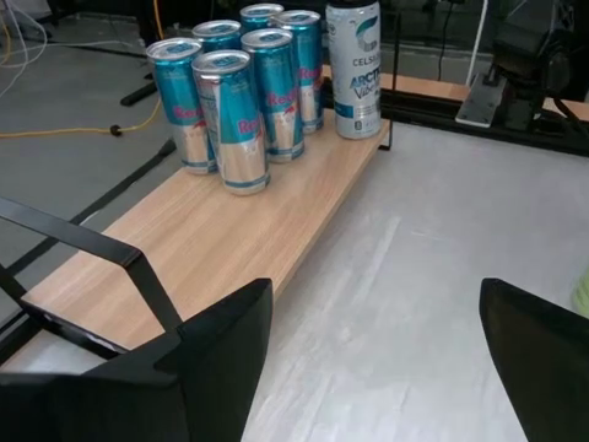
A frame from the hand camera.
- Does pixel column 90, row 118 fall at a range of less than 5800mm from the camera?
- yes
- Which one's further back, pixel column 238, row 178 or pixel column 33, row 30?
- pixel column 33, row 30
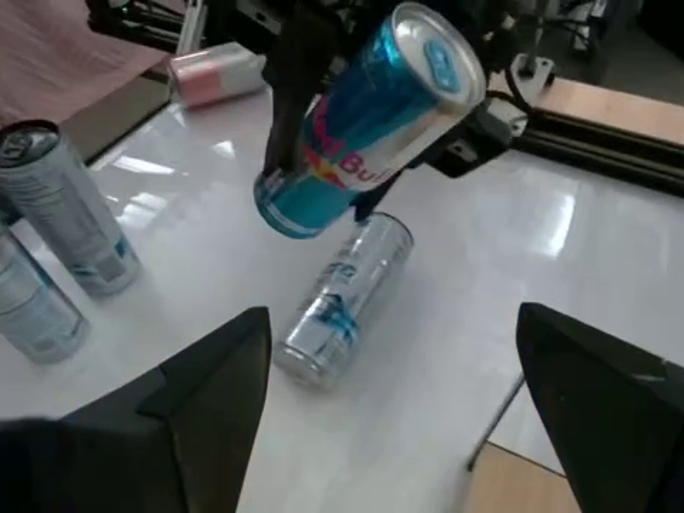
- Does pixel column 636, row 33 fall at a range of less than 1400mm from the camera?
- no
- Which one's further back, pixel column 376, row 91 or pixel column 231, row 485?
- pixel column 376, row 91
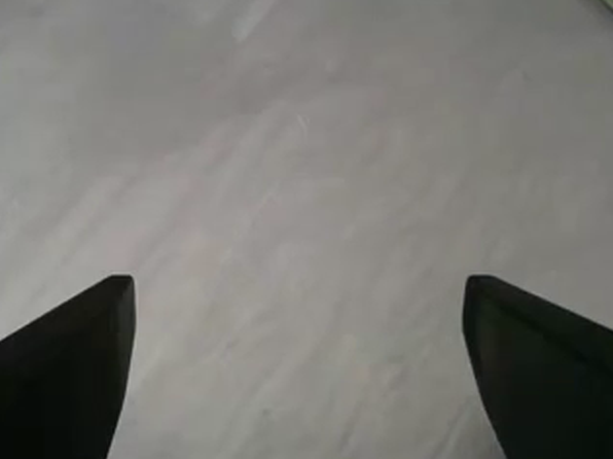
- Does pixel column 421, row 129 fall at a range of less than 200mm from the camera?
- no
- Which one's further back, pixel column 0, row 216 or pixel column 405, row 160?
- pixel column 405, row 160
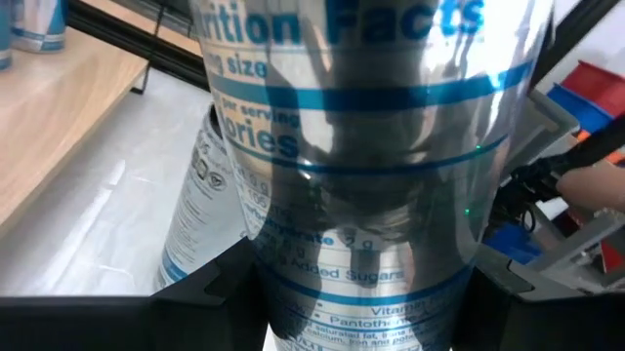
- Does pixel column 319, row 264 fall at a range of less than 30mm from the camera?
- no
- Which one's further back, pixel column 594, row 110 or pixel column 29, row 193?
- pixel column 594, row 110
